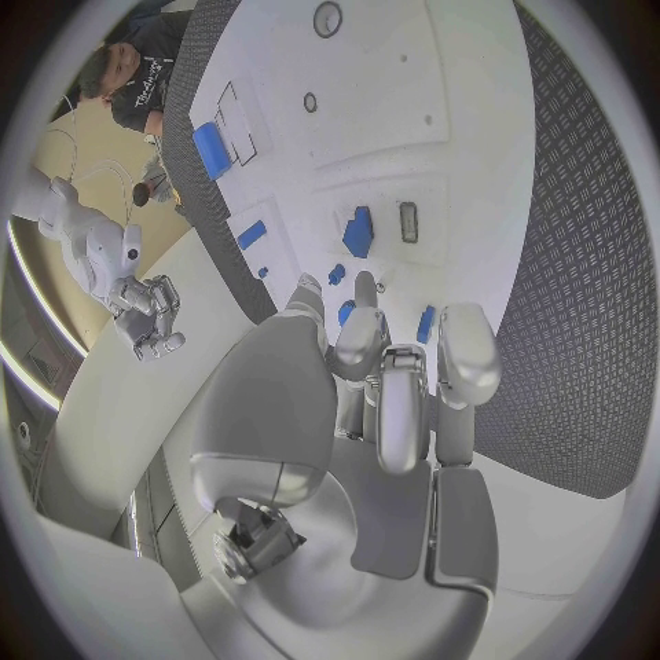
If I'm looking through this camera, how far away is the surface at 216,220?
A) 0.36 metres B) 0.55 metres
A

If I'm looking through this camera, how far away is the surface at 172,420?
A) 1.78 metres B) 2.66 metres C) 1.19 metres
C

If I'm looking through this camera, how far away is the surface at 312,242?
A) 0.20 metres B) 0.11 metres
A

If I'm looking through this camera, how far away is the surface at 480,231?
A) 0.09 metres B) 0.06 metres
A

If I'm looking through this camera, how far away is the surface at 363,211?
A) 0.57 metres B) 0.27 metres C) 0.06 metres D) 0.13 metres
D

